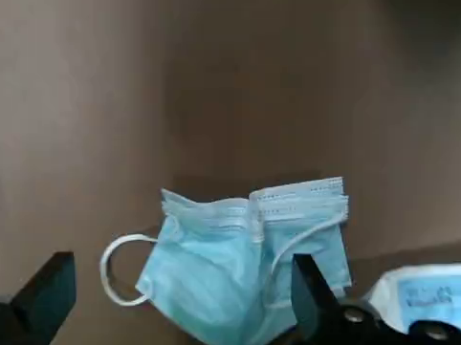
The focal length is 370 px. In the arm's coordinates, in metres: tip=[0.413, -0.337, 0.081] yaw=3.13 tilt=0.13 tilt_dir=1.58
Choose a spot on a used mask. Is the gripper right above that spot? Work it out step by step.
Used mask: pixel (215, 274)
Going straight down, the gripper lands at: (194, 183)
Error right in the picture: about 0.014 m
Error up in the picture: about -0.054 m
Picture right, in the arm's axes = (cos(yaw), sin(yaw)) = (cos(3.13), sin(3.13)) = (-1.000, 0.012)
Picture up, in the arm's axes = (-sin(yaw), cos(yaw)) = (-0.012, -1.000)
Move = error right * picture right + error up * picture up = 0.014 * (-1.000, 0.012) + (-0.054) * (-0.012, -1.000) = (-0.013, 0.054) m
New position = tip + move = (0.413, -0.337) + (-0.013, 0.054) = (0.400, -0.283) m
Distance to move = sqrt((-0.013)^2 + 0.054^2) = 0.056 m
Lined up (within 0.02 m)? 0.056 >= 0.02, so no
